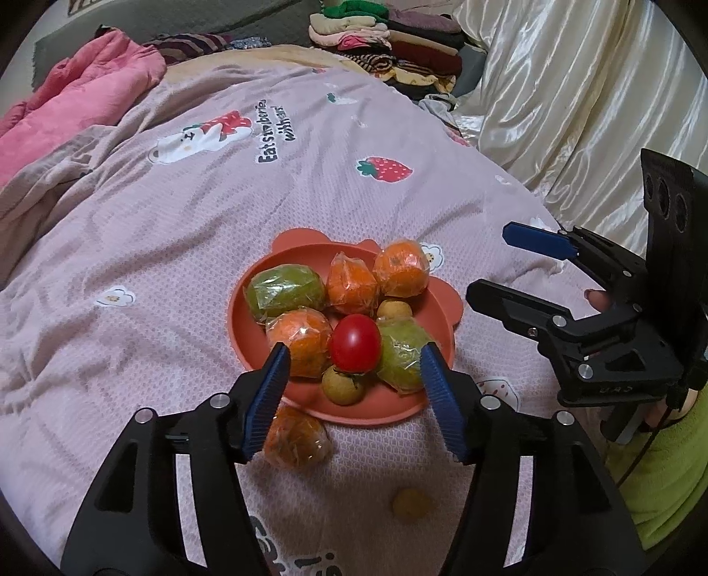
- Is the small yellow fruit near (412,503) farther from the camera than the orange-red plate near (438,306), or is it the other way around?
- the orange-red plate
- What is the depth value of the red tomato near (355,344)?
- 142 millimeters
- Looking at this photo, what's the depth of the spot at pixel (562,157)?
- 972 millimeters
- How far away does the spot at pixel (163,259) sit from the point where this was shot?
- 176 millimeters
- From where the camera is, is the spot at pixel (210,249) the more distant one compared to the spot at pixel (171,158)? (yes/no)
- no
